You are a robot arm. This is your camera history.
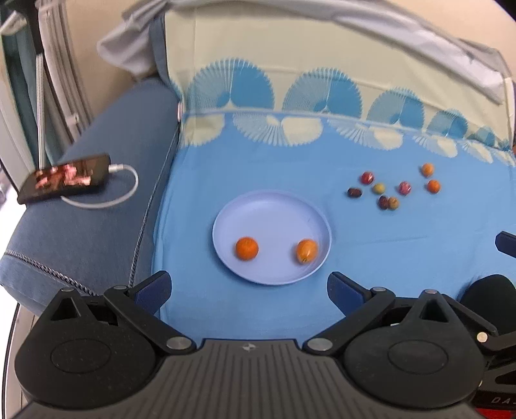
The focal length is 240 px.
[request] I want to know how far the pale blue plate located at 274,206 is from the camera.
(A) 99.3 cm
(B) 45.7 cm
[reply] (B)
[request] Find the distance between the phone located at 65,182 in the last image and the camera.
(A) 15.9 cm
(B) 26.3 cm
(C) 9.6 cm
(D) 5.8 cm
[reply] (B)
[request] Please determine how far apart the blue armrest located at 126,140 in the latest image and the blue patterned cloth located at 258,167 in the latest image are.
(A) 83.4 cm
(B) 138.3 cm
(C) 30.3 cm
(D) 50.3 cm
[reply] (C)
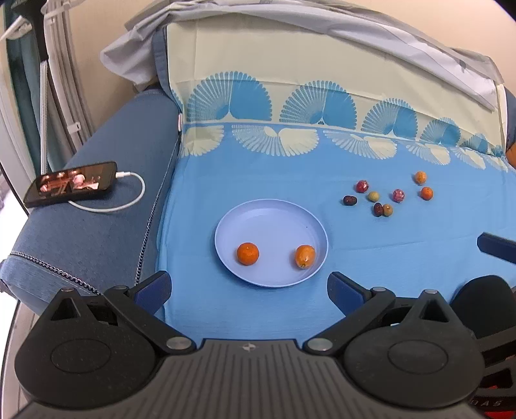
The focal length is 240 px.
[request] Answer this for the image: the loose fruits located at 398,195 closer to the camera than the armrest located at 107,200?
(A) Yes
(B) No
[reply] (B)
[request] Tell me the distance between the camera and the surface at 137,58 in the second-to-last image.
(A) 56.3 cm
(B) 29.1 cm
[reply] (A)
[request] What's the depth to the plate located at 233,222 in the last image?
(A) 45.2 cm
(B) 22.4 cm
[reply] (A)
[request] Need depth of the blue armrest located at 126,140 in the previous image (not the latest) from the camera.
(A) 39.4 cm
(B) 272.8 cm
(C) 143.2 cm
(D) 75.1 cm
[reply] (A)
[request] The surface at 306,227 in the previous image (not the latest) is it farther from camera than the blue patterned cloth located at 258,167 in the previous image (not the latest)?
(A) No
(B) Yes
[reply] (A)
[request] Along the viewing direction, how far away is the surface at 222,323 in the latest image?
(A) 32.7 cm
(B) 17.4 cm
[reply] (A)
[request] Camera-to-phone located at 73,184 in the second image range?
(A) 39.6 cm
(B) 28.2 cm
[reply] (B)
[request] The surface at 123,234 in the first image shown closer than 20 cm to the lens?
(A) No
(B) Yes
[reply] (A)
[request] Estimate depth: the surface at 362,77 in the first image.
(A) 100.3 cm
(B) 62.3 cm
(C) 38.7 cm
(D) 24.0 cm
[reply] (B)
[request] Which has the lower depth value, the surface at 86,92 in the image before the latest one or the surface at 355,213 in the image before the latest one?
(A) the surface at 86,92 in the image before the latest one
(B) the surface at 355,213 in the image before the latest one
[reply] (B)
